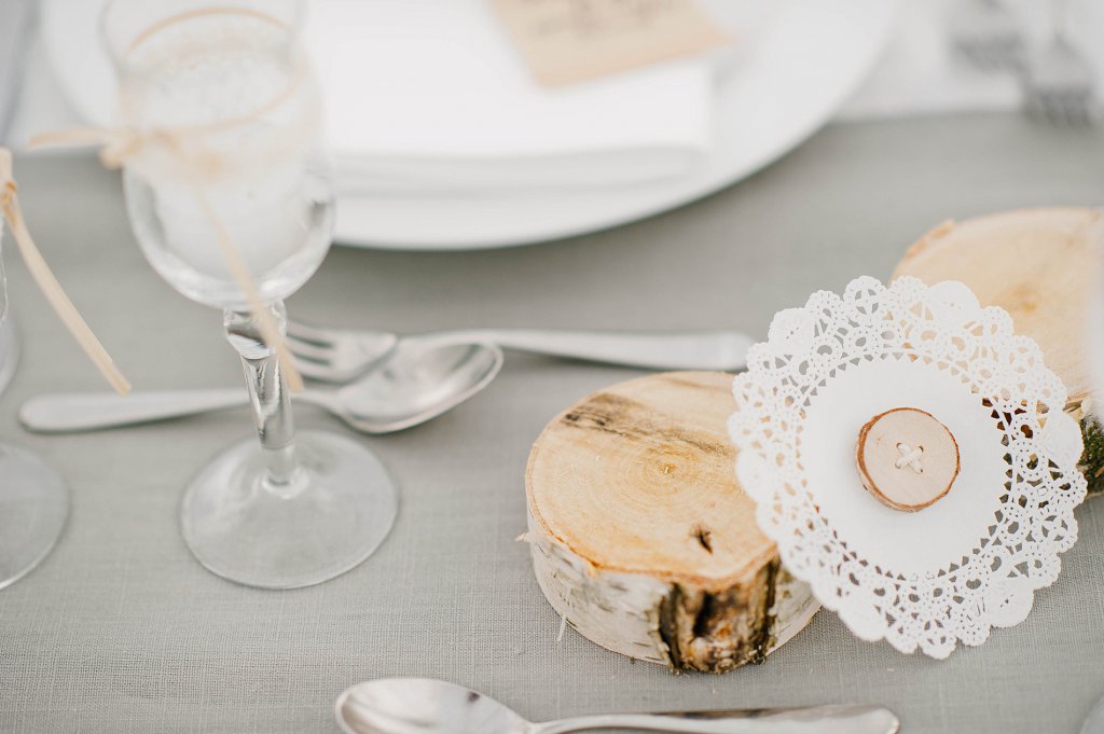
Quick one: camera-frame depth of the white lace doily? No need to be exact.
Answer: 488 mm
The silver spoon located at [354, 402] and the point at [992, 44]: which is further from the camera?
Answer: the point at [992, 44]
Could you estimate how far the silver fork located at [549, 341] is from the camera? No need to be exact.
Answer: 583 mm
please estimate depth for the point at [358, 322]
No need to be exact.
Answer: 601 mm
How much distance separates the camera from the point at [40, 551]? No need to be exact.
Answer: 531 mm
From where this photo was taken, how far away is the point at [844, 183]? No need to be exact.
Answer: 643 mm
